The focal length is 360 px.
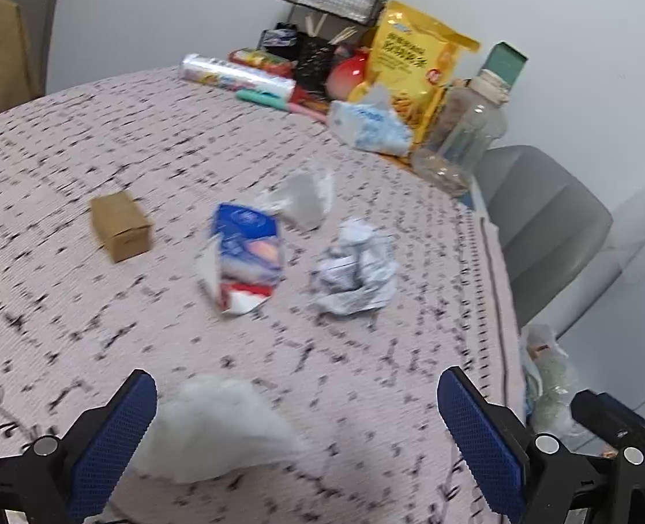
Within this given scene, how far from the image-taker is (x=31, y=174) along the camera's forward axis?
0.776 ft

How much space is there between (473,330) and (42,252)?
1.258 ft

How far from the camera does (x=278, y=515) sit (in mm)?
146

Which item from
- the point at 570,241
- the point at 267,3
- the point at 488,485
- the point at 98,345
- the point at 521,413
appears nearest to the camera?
the point at 488,485

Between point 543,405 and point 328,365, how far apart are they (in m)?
0.988

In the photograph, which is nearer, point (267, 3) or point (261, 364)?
point (261, 364)

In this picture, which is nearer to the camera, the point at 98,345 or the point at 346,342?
the point at 98,345

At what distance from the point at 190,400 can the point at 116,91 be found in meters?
0.491

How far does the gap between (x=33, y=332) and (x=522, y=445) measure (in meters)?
0.234

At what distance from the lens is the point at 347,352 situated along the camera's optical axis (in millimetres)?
247

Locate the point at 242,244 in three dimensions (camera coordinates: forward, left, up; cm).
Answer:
(24.9, 5.7, 1.3)

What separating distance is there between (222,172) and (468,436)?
33.6cm

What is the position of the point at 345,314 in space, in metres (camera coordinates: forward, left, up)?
(0.246, -0.016, -0.036)

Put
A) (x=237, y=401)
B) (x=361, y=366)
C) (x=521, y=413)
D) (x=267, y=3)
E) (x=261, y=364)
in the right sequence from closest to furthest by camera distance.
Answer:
(x=237, y=401)
(x=261, y=364)
(x=361, y=366)
(x=521, y=413)
(x=267, y=3)

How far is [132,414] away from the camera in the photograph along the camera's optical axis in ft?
0.282

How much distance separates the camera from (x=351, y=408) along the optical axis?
21.3cm

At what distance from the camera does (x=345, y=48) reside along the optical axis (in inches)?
30.60

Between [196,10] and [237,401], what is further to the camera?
[196,10]

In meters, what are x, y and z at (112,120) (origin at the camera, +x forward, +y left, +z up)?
(0.354, 0.253, 0.176)

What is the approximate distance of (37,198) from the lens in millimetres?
222

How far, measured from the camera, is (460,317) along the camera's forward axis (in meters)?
0.337

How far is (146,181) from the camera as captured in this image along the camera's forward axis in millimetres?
293

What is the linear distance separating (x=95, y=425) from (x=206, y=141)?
0.381 m
